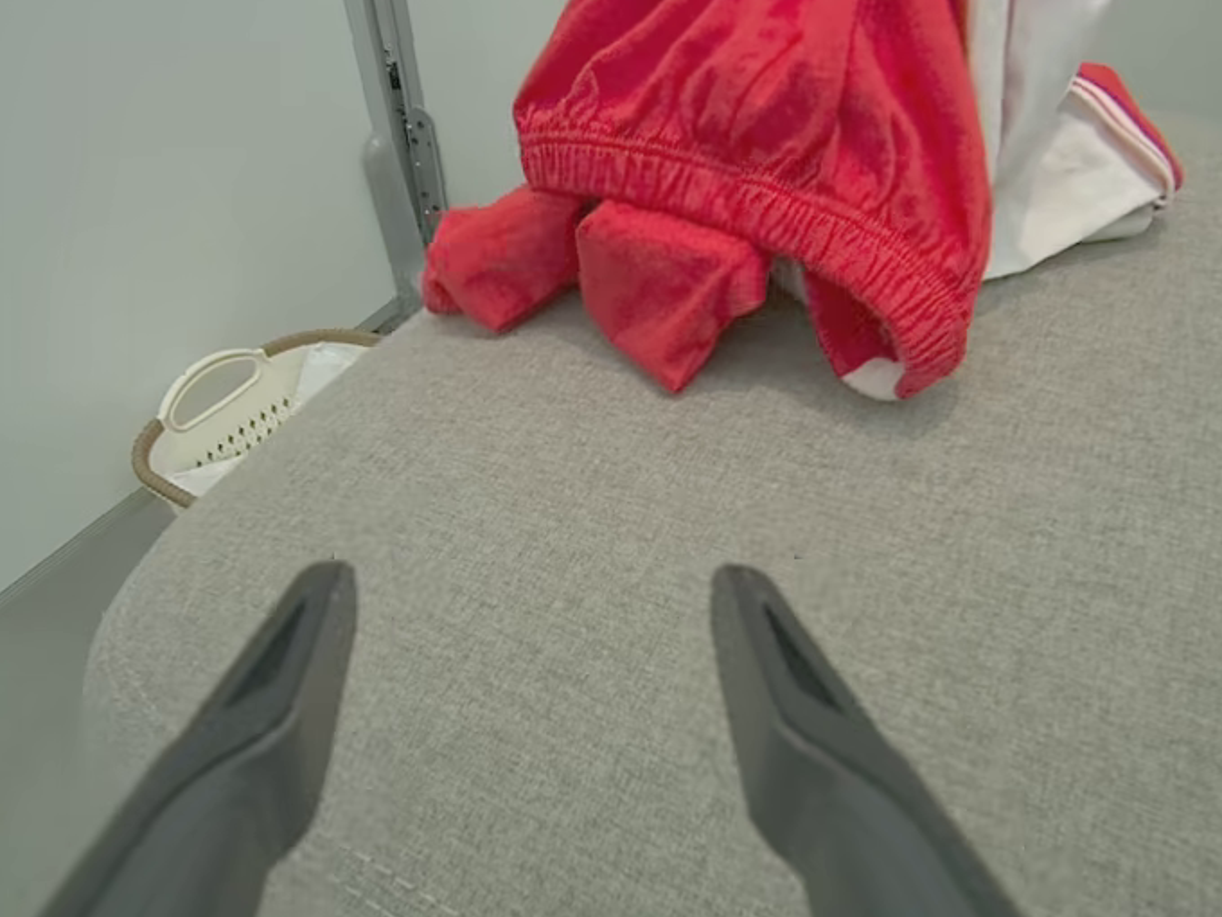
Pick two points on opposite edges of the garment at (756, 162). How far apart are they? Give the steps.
Physical size: about 20.7 cm
Edge pixels: (523, 162), (1174, 162)
Size in pixels = 1174 - 523 = 651 px
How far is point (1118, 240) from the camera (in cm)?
29.2
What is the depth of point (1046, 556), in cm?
20.7
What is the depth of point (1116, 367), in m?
0.246
